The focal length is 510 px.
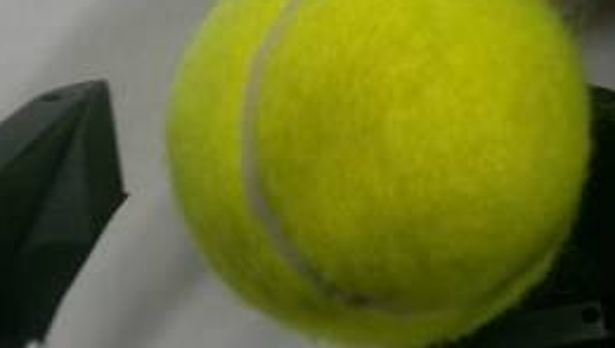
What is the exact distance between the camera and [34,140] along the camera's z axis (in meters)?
0.073

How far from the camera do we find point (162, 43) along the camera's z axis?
0.476 feet

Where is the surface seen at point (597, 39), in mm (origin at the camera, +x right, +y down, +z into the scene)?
(102, -47, 176)

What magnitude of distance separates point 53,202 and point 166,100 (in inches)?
3.10

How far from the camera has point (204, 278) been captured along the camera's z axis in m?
0.165

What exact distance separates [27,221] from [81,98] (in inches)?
0.98

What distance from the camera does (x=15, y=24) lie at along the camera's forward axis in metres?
0.136

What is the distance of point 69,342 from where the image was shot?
160 millimetres

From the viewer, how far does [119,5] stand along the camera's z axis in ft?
0.461

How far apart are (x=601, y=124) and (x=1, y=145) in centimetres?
9.1

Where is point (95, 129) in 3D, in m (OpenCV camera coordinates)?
(-0.036, -0.008, 0.086)

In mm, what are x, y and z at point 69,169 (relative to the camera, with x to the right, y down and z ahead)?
(-37, -1, 79)

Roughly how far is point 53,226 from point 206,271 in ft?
0.307

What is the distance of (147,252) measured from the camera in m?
0.159

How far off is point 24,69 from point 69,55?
1.3cm

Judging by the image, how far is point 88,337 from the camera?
0.161 meters

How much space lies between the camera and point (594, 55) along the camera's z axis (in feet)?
0.583

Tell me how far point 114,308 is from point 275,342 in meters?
0.053
